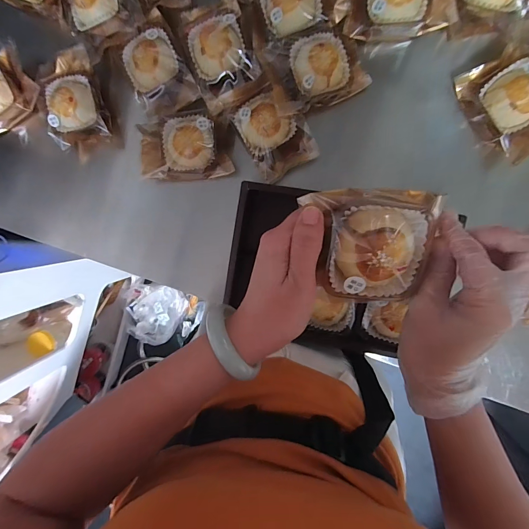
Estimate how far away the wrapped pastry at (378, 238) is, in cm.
22.5
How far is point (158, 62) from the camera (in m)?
0.390
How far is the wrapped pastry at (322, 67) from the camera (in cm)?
37.3
